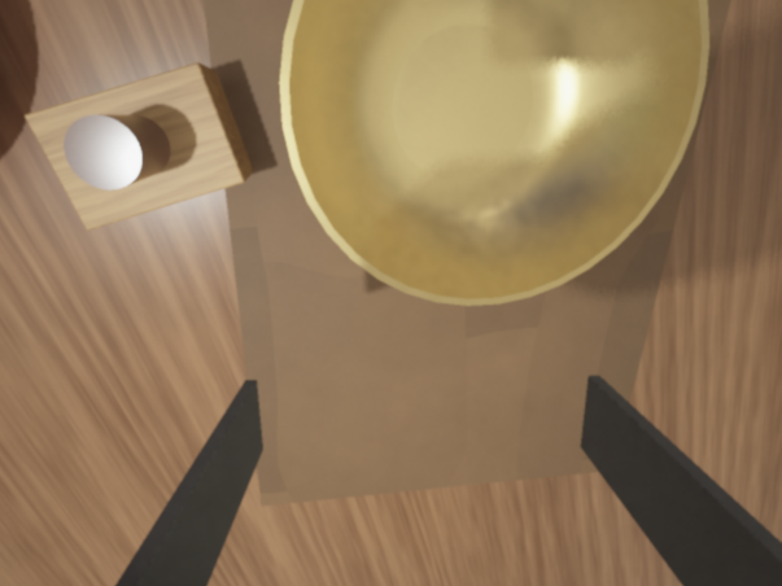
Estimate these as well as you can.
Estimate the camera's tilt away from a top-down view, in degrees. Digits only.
24
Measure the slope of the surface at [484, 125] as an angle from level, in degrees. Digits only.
0
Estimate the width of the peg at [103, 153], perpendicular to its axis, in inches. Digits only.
0.8
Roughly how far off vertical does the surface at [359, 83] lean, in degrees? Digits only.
54
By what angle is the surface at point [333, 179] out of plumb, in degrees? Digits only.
34
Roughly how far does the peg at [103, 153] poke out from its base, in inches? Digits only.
1.2
